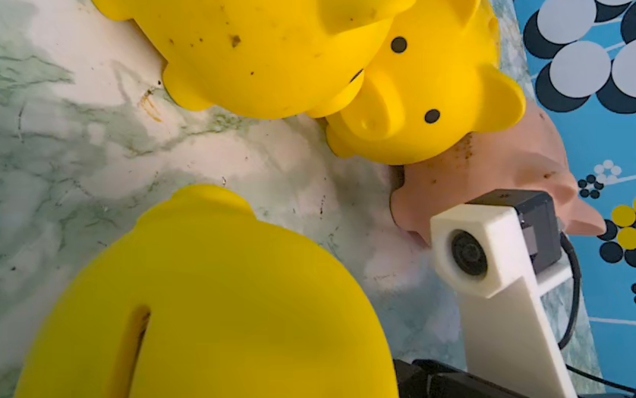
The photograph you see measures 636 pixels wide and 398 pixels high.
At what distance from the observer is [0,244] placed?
152 mm

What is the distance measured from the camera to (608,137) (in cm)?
76.0

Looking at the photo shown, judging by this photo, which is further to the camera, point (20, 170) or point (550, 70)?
point (550, 70)

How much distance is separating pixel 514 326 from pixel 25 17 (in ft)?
0.725

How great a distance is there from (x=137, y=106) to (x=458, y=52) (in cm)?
15.0

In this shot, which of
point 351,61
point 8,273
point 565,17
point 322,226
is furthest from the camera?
point 565,17

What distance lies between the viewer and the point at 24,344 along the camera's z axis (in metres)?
0.154

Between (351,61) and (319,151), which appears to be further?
(319,151)

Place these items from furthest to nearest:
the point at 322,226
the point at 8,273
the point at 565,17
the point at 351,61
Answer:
the point at 565,17 > the point at 322,226 > the point at 351,61 > the point at 8,273

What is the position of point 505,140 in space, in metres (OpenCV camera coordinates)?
(0.110, -0.034, 0.315)

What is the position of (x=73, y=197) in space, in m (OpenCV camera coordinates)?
(-0.088, -0.001, 0.175)

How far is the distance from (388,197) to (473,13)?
0.477ft

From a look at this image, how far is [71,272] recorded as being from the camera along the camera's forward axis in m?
0.170

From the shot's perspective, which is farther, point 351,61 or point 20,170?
point 351,61

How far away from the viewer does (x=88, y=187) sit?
0.180m

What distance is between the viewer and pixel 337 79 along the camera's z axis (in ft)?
0.632

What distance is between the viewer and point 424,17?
0.797 ft

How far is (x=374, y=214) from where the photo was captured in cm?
34.2

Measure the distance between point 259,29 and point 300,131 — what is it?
124mm

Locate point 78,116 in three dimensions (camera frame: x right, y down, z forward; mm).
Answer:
(-90, -29, 181)

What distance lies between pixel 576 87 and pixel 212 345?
2.638 ft

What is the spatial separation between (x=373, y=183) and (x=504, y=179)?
8.1 cm

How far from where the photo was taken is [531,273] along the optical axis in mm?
216
